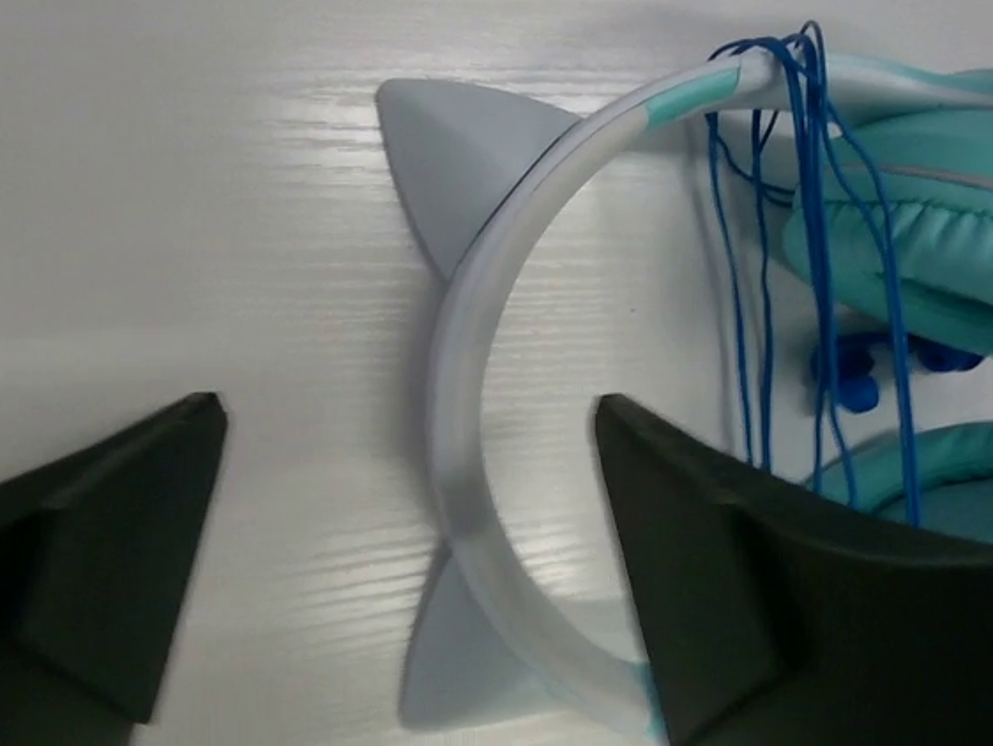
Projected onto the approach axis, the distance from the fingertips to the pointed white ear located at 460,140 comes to 3 inches.
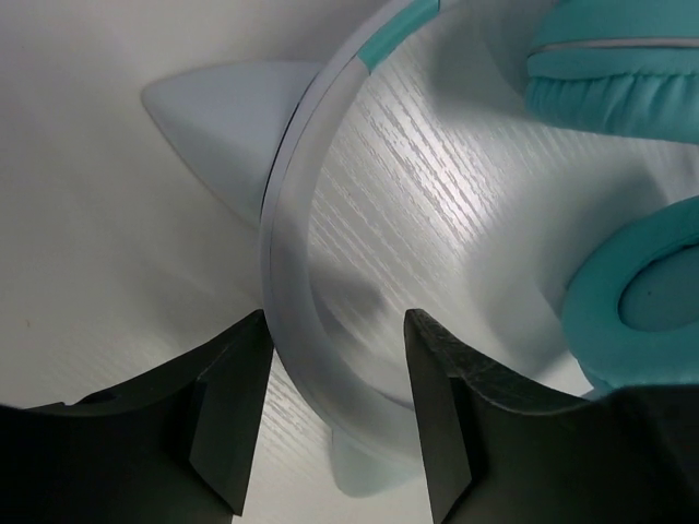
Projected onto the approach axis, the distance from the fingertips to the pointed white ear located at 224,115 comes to 1 inch.
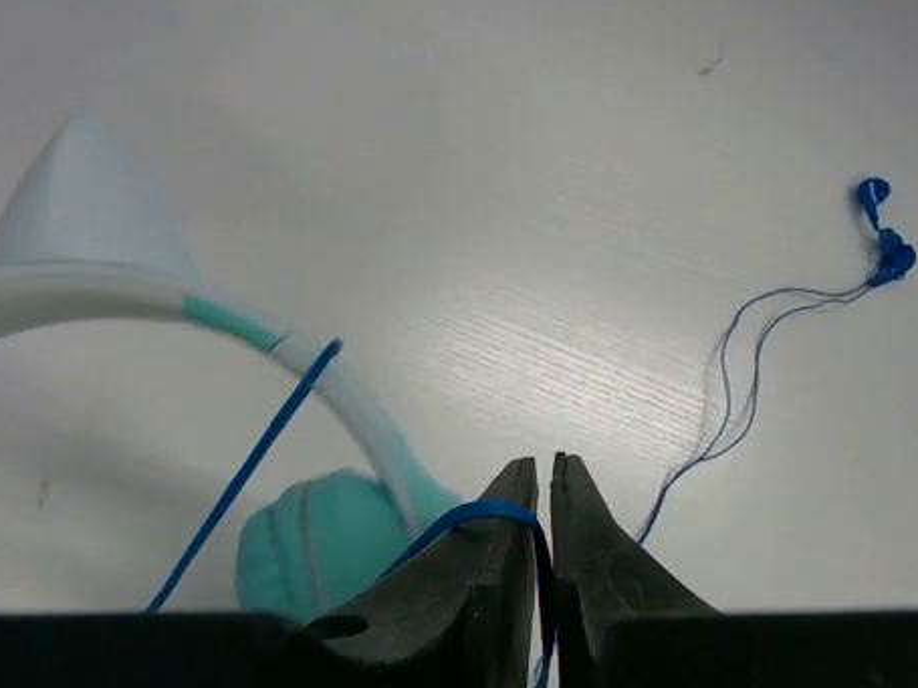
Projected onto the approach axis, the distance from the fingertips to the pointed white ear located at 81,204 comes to 3 inches.
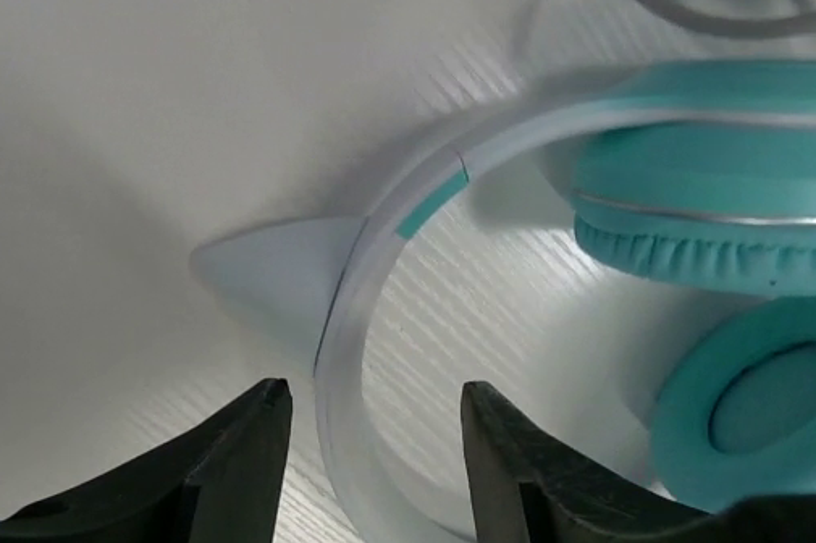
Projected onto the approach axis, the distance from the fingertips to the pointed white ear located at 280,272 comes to 2 inches.
